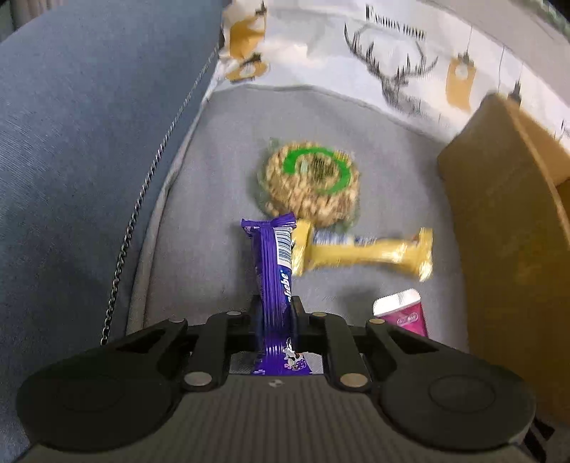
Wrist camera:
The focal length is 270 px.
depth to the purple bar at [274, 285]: 14.1 centimetres
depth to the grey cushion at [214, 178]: 23.5 centimetres
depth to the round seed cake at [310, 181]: 20.6 centimetres
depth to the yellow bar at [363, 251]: 18.8 centimetres
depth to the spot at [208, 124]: 26.8 centimetres
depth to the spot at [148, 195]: 18.9 centimetres
